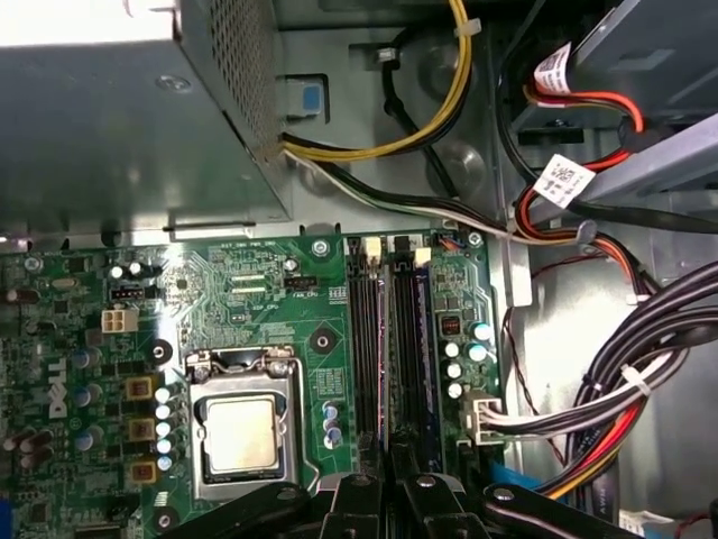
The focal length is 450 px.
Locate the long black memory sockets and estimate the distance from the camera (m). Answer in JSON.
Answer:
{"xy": [404, 336], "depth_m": 0.200}

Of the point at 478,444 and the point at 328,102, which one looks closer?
the point at 478,444

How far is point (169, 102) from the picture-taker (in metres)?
0.088

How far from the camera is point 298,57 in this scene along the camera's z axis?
0.226 m

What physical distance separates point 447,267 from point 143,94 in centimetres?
15.3

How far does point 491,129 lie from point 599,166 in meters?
0.083

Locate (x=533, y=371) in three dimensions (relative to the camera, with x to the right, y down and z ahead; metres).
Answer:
(0.088, 0.048, 0.222)

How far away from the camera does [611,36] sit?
5.55 inches

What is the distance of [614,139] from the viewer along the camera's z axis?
223 millimetres

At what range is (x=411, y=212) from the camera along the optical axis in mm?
208

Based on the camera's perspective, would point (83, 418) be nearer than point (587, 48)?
No

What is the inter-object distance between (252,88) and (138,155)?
39mm

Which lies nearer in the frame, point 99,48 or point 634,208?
point 99,48

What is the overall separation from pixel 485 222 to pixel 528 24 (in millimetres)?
87

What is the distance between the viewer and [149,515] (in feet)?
0.647

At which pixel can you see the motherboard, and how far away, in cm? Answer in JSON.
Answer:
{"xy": [246, 282], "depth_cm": 20.7}

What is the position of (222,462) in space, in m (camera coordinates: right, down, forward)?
(-0.060, 0.082, 0.195)

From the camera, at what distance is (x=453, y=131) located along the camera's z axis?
22.5 cm

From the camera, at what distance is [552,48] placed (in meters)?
0.158
